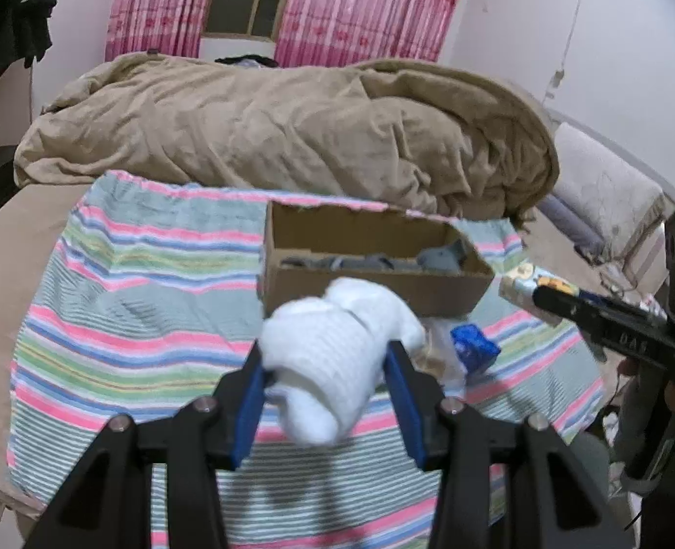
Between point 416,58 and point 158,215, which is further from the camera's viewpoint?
point 416,58

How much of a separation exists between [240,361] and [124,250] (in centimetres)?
22.1

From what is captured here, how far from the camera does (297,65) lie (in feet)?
7.087

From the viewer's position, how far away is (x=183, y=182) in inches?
17.38

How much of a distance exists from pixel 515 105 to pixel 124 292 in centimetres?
71.1

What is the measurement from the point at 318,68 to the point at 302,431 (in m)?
0.762

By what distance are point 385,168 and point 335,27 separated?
248.0 centimetres

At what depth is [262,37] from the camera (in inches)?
79.32

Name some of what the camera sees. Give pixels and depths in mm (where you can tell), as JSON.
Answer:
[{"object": "blue packet", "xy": [473, 349], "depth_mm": 284}, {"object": "cardboard box", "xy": [345, 273]}, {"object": "striped cloth", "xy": [143, 300], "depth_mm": 250}, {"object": "rolled white sock", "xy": [328, 354], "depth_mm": 103}]

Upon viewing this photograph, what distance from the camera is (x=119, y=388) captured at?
0.634ft

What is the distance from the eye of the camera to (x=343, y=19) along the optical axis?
6.293 ft

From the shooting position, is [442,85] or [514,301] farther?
[442,85]

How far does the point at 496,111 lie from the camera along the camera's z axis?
476 mm

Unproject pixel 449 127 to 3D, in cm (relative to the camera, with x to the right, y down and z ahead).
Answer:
(22.3, -28.7, 50.8)

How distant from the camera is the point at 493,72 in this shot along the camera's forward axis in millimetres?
1840

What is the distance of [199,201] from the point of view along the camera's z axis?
0.385 m

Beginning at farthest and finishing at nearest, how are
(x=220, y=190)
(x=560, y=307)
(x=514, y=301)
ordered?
(x=220, y=190), (x=514, y=301), (x=560, y=307)

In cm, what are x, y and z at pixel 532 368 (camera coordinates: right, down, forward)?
(26.4, 12.5, 32.7)
